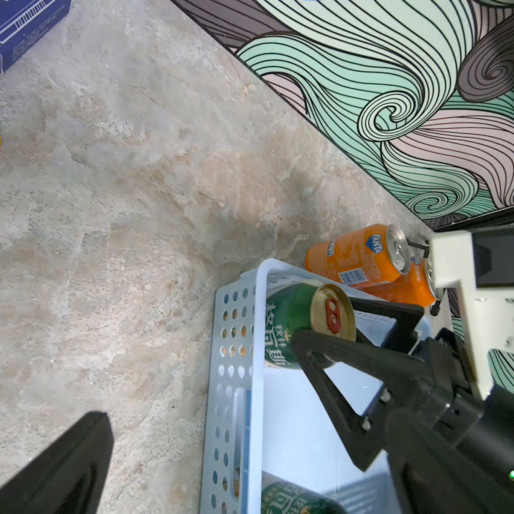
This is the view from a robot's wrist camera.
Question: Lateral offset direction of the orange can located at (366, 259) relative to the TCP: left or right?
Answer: Right

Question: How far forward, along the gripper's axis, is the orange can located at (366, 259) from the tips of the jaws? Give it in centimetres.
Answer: 22.3 centimetres

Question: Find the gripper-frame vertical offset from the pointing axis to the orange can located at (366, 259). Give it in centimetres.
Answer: Down: 5.4 centimetres

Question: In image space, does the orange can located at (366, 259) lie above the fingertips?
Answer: Yes

